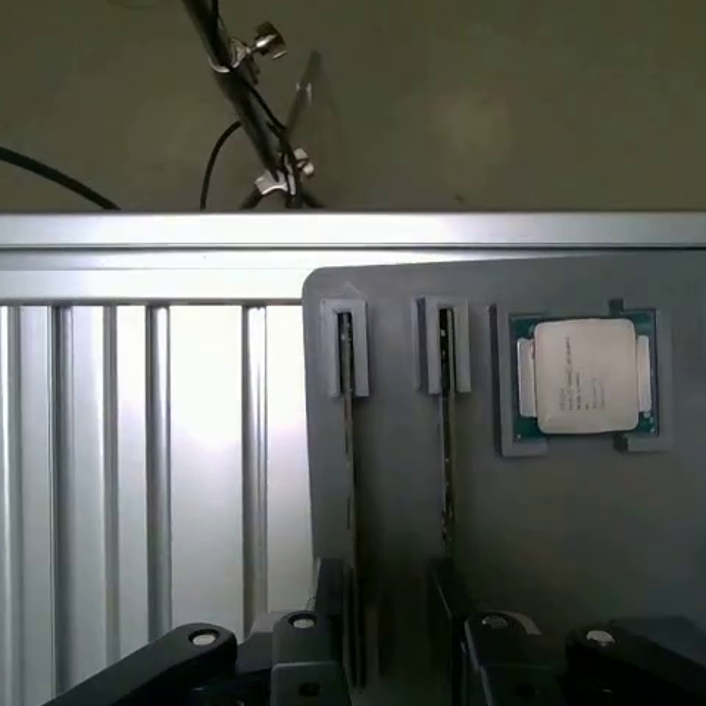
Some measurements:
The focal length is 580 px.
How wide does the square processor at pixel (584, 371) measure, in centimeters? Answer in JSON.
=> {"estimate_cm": 5.1}
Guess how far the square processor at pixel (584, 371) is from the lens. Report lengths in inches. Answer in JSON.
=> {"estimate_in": 8.4}
